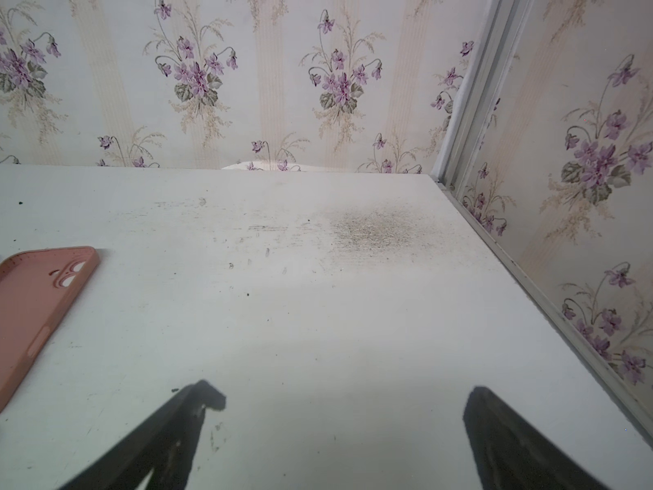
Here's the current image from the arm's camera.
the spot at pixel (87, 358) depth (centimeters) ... 20.2
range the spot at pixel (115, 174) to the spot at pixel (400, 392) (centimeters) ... 46.1
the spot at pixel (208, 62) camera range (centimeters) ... 40.4
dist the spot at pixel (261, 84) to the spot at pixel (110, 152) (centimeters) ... 26.2
